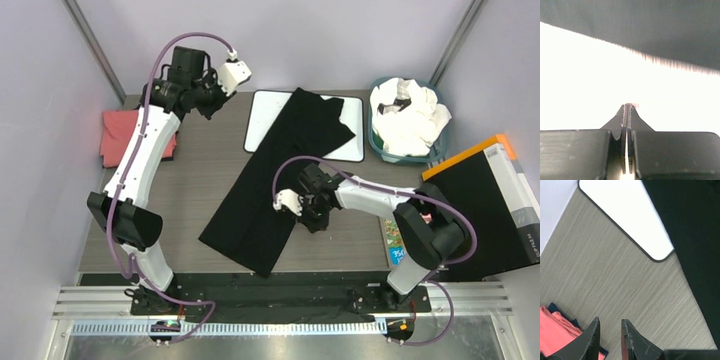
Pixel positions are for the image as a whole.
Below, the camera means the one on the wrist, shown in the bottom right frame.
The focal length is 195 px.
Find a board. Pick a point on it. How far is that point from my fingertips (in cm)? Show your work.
Where the fingertips would meet: pixel (611, 321), depth ~ 14.9 cm
Board: pixel (625, 216), depth ~ 43.8 cm
Forward = object depth - fingertip depth = 43.8 - 14.9 = 28.9 cm
Right of the fingertips ~ 2.5 cm
Down from the fingertips ~ -20.0 cm
Total distance = sqrt(forward**2 + right**2 + down**2) = sqrt(28.9**2 + 2.5**2 + (-20.0)**2) = 35.2 cm
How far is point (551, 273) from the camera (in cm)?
53.5
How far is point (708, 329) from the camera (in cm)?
39.1
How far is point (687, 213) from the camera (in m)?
0.372
